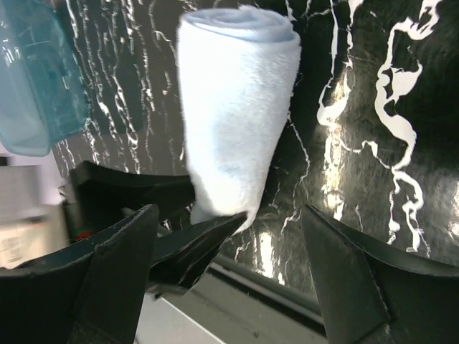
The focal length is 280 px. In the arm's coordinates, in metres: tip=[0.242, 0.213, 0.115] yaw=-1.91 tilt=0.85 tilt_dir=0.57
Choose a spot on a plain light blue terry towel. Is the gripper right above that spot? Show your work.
Plain light blue terry towel: at (239, 54)
Spot straight below the gripper: (317, 161)
Offset right in the image ≈ -0.018 m
Offset up in the image ≈ 0.077 m
Image right, in the arm's axes = (cos(yaw), sin(yaw)) = (cos(-1.91), sin(-1.91)) = (-0.333, -0.943)
Image up, in the arm's axes = (-sin(yaw), cos(yaw)) = (0.943, -0.333)
Move = offset right × image right + offset up × image up = -0.018 × (-0.333, -0.943) + 0.077 × (0.943, -0.333) = (0.079, -0.009) m
New position = tip + move = (0.242, 0.213) + (0.079, -0.009) = (0.321, 0.204) m
Length of the move = √(0.079² + (-0.009)²) = 0.080 m
Lined up (within 0.02 m)? 0.080 ≥ 0.02, so no
